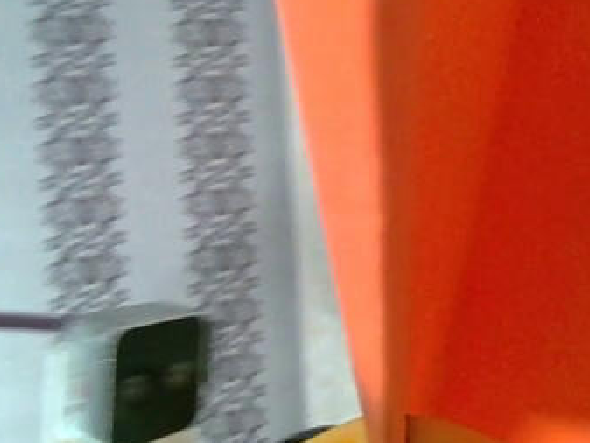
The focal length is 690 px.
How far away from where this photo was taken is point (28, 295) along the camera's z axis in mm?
720

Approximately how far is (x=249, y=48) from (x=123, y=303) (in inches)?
11.66

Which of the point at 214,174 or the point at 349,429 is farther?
the point at 214,174

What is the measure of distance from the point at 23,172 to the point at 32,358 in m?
0.18

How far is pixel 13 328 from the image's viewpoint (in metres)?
0.72

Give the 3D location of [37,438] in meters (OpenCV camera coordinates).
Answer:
(-0.249, 0.213, 0.728)

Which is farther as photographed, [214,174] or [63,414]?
[214,174]

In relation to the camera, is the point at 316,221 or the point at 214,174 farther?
the point at 214,174

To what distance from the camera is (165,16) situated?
729 millimetres

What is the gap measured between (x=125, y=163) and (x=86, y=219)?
0.220 feet

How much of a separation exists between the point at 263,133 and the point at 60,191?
21.0 centimetres

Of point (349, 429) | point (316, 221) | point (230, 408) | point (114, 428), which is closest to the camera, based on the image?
point (349, 429)

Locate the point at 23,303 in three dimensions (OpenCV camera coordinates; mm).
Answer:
(-261, 79, 719)

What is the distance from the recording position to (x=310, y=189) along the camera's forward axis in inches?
25.73

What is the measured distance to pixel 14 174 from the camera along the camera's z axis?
71.2 cm

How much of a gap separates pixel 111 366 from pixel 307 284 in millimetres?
462

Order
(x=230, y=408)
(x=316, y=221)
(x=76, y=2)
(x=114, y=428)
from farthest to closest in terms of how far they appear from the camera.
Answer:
1. (x=230, y=408)
2. (x=76, y=2)
3. (x=316, y=221)
4. (x=114, y=428)

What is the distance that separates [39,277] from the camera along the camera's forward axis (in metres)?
0.72

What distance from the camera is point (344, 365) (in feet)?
1.89

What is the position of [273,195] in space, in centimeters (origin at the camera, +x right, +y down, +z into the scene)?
(-2.1, -2.9, 75.9)

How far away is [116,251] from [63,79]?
17.8cm

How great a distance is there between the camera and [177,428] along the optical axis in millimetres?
249

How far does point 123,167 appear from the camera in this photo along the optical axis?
2.396ft
